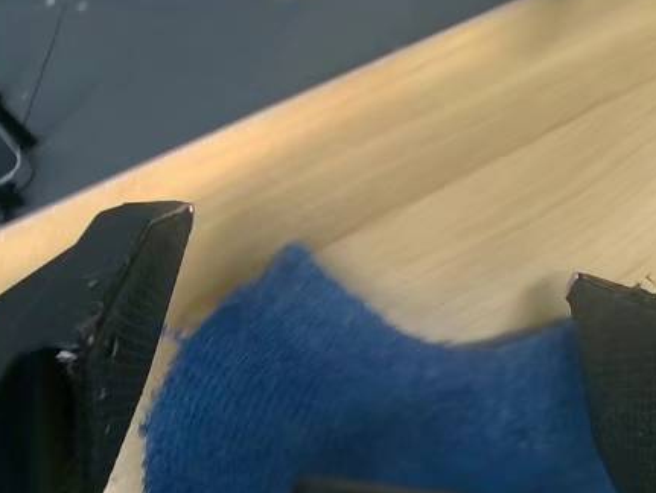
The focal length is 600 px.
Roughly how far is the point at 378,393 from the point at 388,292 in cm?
2.3

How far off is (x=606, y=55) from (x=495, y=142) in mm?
39

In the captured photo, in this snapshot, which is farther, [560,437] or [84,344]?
[560,437]

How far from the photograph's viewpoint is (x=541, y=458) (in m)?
0.101

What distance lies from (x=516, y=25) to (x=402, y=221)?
6.2 centimetres

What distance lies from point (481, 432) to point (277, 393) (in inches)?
1.40

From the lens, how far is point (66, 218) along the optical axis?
0.415 ft

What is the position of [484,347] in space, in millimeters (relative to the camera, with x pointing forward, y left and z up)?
(117, -30, -20)

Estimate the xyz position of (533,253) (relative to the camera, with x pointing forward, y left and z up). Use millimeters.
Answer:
(127, -44, -2)

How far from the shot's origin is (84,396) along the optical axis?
6.4 cm

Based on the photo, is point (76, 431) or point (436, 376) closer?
point (76, 431)

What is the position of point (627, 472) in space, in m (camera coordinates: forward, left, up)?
(0.082, -0.042, -0.032)

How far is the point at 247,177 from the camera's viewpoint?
13.3cm

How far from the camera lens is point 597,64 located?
0.470ft

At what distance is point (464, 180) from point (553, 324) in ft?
0.121

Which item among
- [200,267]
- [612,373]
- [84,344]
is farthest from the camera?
[200,267]

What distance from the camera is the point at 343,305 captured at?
0.116m

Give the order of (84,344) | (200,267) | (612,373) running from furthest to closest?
(200,267) → (612,373) → (84,344)

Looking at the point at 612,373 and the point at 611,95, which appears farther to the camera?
the point at 611,95

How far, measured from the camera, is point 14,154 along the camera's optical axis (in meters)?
0.880

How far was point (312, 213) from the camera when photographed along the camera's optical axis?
129mm

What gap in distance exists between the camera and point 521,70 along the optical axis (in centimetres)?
14.3

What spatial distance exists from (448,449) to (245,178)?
0.070 metres
